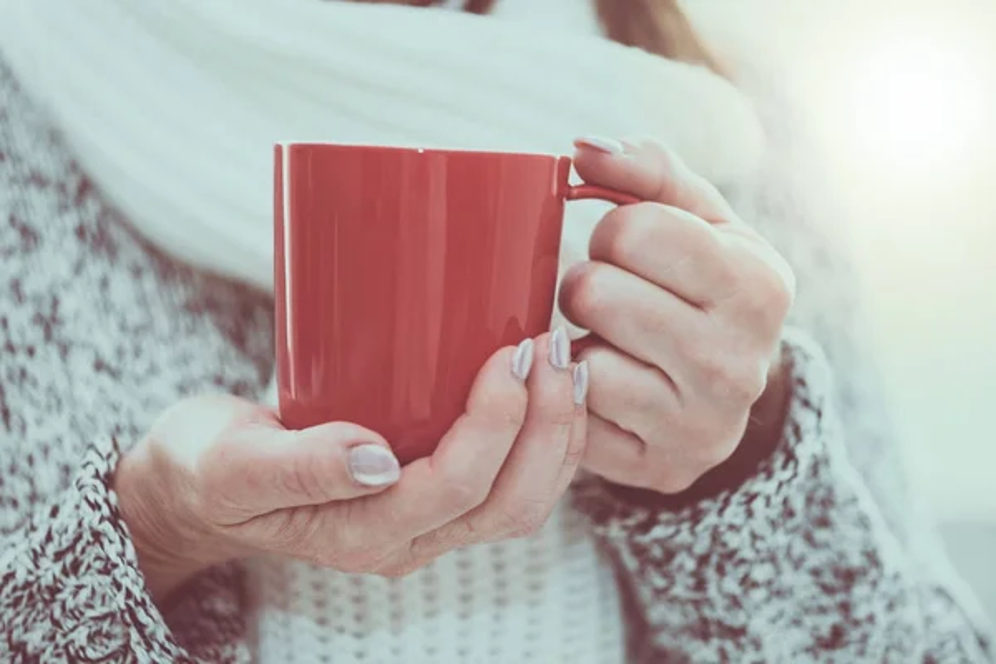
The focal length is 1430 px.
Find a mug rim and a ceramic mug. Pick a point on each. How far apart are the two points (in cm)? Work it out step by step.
Mug rim: at (417, 150), depth ≈ 39.9 cm
Ceramic mug: at (407, 279), depth ≈ 40.8 cm
Difference across the image ≈ 3.6 cm
Depth difference = 40.8 - 39.9 = 0.9 cm
Distance = √(difference across the image² + depth difference²) = √(3.6² + 0.9²) = 3.7 cm
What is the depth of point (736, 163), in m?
0.507
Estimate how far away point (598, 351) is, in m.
0.449
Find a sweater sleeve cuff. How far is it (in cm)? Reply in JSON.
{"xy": [766, 470], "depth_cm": 48.5}
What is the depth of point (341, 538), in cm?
44.4
